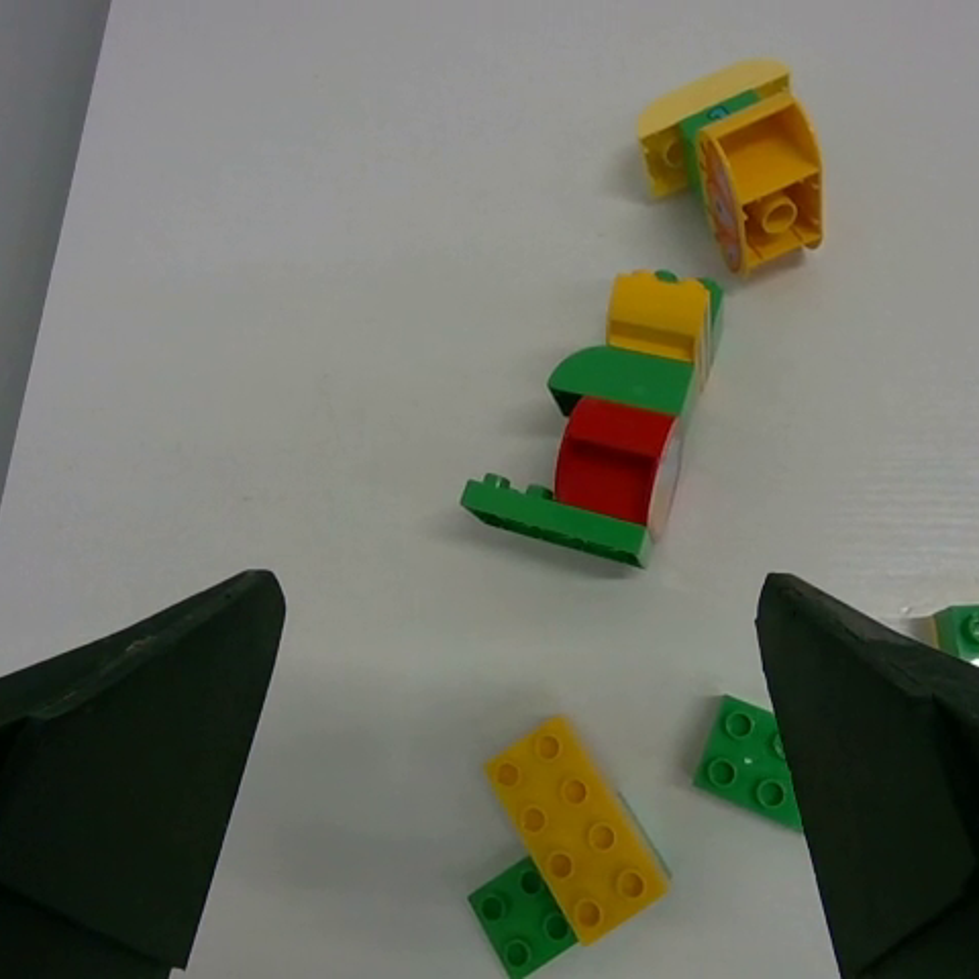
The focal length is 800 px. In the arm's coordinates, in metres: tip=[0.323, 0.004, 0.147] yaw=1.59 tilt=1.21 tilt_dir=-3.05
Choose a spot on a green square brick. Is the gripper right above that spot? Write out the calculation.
Green square brick: at (741, 769)
Where the gripper would land: (615, 670)
Error right in the picture: about 0.042 m
Error up in the picture: about -0.035 m
Picture right, in the arm's axes = (cos(yaw), sin(yaw)) = (cos(1.59), sin(1.59)) = (-0.019, 1.000)
Picture up, in the arm's axes = (-sin(yaw), cos(yaw)) = (-1.000, -0.019)
Move = error right * picture right + error up * picture up = 0.042 * (-0.019, 1.000) + (-0.035) * (-1.000, -0.019) = (0.034, 0.043) m
Target = tip + move = (0.323, 0.004) + (0.034, 0.043) = (0.357, 0.047) m
Distance to move = sqrt(0.034^2 + 0.043^2) = 0.055 m
Lined up (within 0.02 m)? 0.055 >= 0.02, so no
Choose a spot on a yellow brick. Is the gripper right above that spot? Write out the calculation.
Yellow brick: at (602, 867)
Where the gripper would land: (615, 670)
Error right in the picture: about -0.003 m
Error up in the picture: about -0.064 m
Picture right, in the arm's axes = (cos(yaw), sin(yaw)) = (cos(1.59), sin(1.59)) = (-0.019, 1.000)
Picture up, in the arm's axes = (-sin(yaw), cos(yaw)) = (-1.000, -0.019)
Move = error right * picture right + error up * picture up = -0.003 * (-0.019, 1.000) + (-0.064) * (-1.000, -0.019) = (0.064, -0.002) m
Target = tip + move = (0.323, 0.004) + (0.064, -0.002) = (0.387, 0.002) m
Distance to move = sqrt(0.064^2 + (-0.002)^2) = 0.064 m
Lined up (within 0.02 m)? 0.064 >= 0.02, so no
